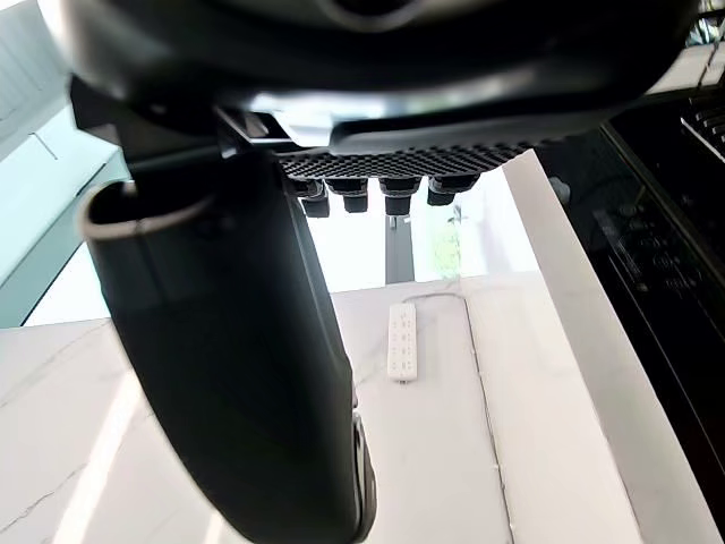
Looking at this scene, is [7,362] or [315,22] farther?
[7,362]

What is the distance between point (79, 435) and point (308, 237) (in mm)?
875

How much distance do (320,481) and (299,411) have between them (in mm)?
18

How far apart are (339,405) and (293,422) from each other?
0.013 m

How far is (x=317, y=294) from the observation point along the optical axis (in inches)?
2.60

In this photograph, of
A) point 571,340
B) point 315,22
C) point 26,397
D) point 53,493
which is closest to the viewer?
point 315,22

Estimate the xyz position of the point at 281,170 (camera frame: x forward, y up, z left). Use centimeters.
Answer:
(5.9, 1.8, 1.5)

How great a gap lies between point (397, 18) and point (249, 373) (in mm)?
52

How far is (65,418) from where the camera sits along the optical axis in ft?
2.276

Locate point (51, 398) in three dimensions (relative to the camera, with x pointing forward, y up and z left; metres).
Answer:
(0.734, -0.267, 0.692)

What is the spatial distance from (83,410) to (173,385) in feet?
2.927

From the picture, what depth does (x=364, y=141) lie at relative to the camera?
6.2 centimetres

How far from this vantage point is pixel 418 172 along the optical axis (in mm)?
95

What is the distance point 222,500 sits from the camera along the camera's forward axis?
0.062m

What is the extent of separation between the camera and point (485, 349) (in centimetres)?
72.2

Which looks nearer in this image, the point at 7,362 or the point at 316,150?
the point at 316,150

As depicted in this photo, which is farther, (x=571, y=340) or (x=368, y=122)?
(x=571, y=340)

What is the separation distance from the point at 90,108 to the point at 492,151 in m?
0.068

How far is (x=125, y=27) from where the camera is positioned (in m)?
0.040

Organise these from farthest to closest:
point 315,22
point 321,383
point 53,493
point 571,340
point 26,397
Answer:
point 26,397
point 53,493
point 571,340
point 321,383
point 315,22

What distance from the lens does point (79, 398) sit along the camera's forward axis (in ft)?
2.360

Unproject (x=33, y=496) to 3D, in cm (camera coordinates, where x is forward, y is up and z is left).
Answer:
(60.0, -40.3, 61.3)

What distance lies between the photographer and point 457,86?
0.151 ft
